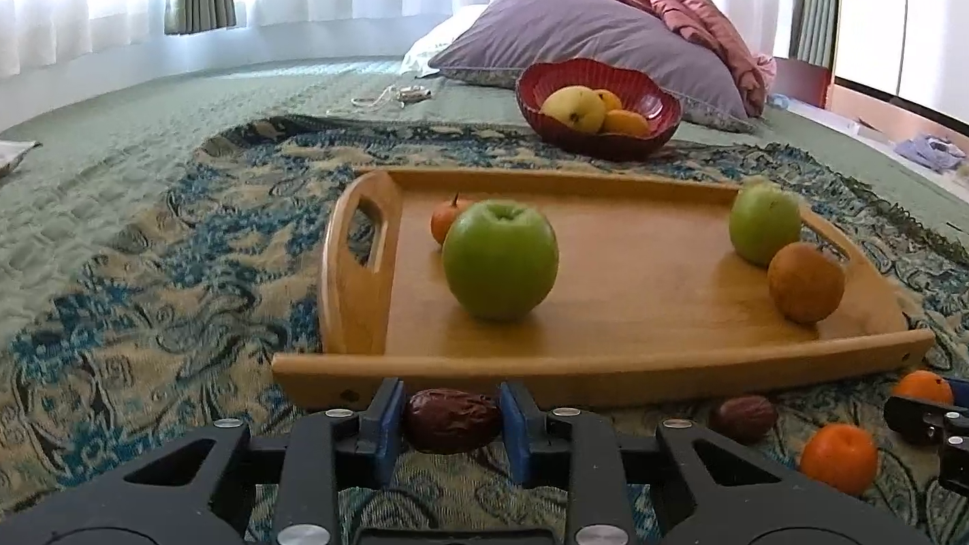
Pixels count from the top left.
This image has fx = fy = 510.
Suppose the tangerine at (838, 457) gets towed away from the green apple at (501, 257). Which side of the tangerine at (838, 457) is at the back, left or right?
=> Left.
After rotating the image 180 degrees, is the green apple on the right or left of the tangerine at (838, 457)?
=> Right.
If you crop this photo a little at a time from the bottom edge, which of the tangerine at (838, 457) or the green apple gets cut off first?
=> The tangerine.
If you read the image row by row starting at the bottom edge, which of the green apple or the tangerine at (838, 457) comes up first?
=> The tangerine.
